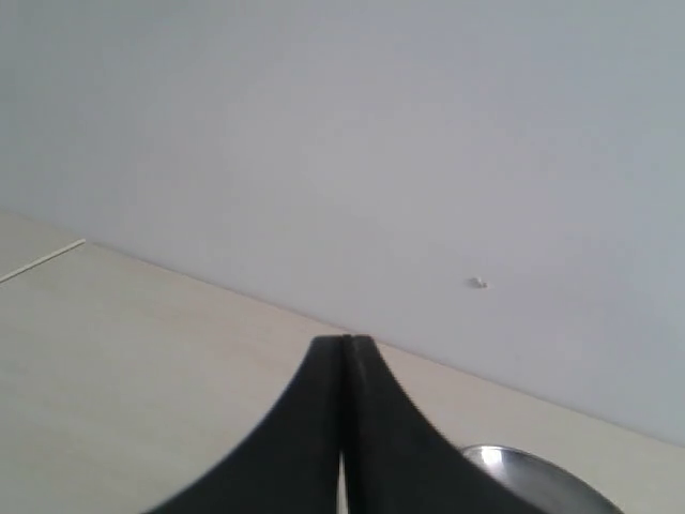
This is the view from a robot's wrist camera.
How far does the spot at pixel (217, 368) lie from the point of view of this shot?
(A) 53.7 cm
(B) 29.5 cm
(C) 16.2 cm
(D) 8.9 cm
A
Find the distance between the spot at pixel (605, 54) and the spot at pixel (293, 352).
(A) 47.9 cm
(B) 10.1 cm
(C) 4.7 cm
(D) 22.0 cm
A
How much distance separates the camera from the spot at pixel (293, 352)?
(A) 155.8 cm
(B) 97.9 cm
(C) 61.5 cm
C
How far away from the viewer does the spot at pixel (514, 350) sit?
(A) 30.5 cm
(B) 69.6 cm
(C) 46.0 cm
B
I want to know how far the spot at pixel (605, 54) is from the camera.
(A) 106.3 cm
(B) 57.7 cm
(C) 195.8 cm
B
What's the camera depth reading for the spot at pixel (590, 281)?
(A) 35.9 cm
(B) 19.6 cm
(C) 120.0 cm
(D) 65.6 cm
D
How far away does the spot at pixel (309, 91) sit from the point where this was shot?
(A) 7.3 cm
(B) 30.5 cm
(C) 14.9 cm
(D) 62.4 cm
D
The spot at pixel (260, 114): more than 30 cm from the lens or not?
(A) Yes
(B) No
A
